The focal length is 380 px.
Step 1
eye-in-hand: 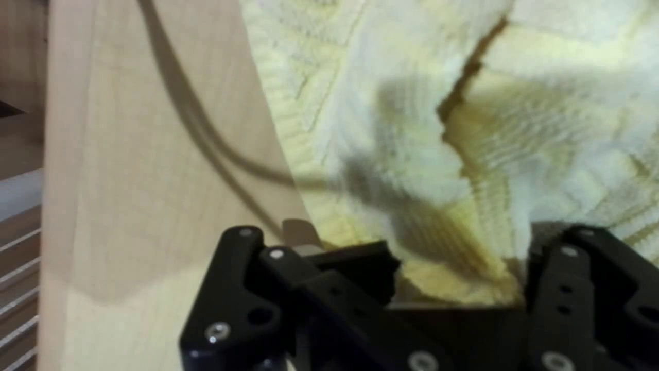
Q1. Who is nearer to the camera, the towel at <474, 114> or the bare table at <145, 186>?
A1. towel

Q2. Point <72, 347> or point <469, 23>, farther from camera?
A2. point <72, 347>

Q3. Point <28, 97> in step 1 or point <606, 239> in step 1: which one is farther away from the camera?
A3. point <28, 97> in step 1

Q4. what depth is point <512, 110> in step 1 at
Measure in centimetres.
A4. 10.7

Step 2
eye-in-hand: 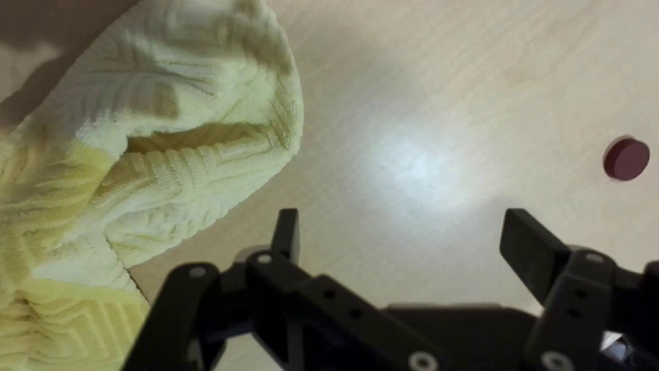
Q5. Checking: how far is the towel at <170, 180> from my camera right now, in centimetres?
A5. 23.5

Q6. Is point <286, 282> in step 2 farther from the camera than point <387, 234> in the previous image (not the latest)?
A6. No.

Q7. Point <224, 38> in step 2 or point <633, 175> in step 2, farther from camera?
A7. point <633, 175> in step 2

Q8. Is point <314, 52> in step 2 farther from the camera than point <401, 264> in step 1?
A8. Yes.

